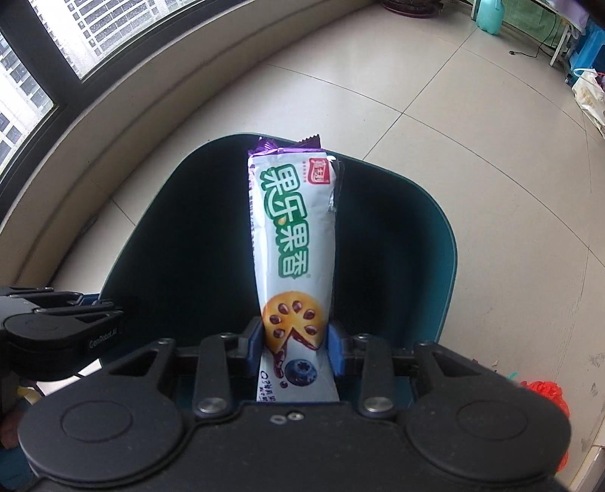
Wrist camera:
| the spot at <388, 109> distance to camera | 22.2 inches |
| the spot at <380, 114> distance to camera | 22.0 inches |
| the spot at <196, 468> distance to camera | 1.5 inches |
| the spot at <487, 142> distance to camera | 20.3 inches |
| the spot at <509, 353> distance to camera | 14.5 inches |
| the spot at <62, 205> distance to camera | 17.1 inches |
